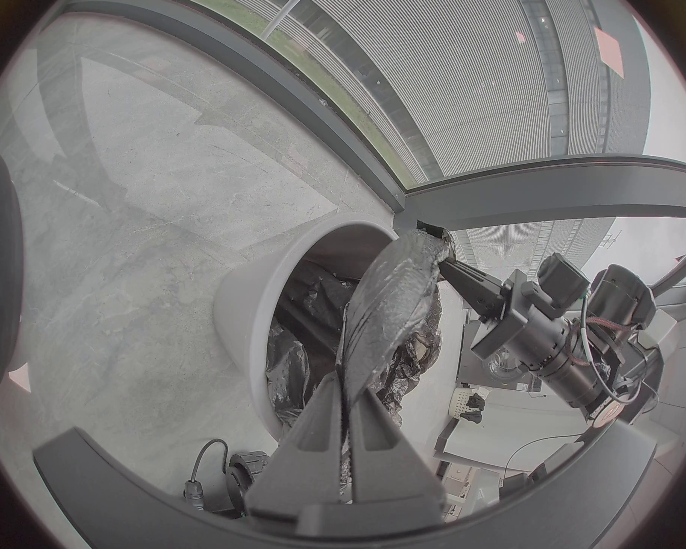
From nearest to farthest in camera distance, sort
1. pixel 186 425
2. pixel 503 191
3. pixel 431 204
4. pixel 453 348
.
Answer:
pixel 186 425, pixel 503 191, pixel 431 204, pixel 453 348

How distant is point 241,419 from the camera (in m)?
0.286

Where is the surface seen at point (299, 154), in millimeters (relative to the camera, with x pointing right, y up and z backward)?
(-101, 278, -402)

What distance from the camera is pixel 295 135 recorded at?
0.392 m

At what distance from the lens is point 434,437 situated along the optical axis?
1.369m

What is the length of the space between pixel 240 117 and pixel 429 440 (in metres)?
2.176

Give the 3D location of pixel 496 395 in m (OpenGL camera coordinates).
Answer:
(1.816, -1.435, -1.706)

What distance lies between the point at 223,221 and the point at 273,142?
8.22 inches

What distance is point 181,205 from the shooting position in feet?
0.782

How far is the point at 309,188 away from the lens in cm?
42.5

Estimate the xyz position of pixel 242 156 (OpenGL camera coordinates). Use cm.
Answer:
(-18.9, 22.2, -30.8)

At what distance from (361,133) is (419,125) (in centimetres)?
16.6

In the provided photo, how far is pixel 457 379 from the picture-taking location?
1.674 meters

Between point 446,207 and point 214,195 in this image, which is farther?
point 446,207

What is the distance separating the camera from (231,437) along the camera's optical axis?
26.5 cm

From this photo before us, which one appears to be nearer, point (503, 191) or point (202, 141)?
point (202, 141)

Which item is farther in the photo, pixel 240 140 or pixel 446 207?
pixel 446 207

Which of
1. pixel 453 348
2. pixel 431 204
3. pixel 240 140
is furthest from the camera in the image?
pixel 453 348

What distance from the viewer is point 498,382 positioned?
137.5 centimetres

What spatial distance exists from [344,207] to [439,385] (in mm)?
1459

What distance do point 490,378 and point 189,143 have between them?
7.791 ft

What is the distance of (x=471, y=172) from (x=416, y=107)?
0.936ft

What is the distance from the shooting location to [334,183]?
1.589 feet
